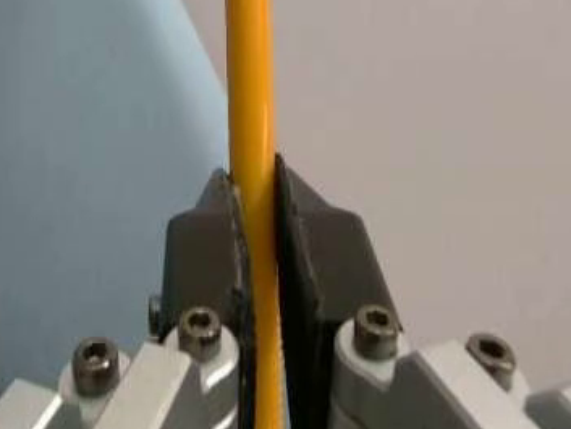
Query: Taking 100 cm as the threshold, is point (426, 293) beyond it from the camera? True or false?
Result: False
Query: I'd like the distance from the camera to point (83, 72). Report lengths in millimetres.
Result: From the lens, point (83, 72) is about 609 mm away.
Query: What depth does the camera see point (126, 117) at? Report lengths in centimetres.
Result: The estimated depth of point (126, 117) from the camera is 60.9 cm.
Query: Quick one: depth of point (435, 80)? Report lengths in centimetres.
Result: The camera sees point (435, 80) at a depth of 67.3 cm.
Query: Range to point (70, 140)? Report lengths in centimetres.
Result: Looking through the camera, point (70, 140) is about 60.9 cm away.
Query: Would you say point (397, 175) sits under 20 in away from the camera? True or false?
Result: False
